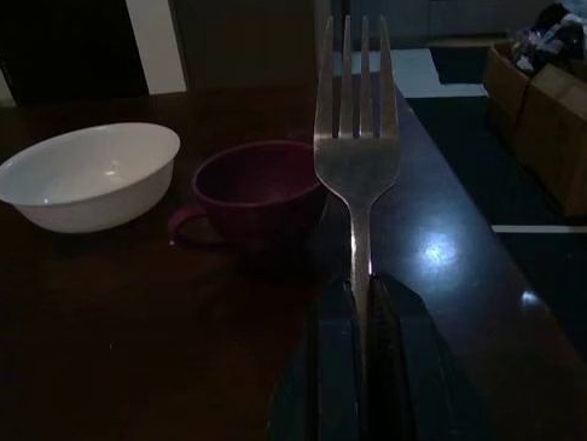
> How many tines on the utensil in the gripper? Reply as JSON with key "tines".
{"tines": 4}
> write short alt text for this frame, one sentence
A gripper holds up a metal fork over a dark table with a bowl and a cup on it.
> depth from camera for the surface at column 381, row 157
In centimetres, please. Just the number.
12.8
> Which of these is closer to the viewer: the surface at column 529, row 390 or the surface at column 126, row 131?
surface at column 529, row 390
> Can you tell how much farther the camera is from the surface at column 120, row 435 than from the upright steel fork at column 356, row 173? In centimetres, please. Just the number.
12.3
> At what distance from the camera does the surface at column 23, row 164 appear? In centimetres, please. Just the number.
43.1
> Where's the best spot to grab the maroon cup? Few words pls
By its side handle
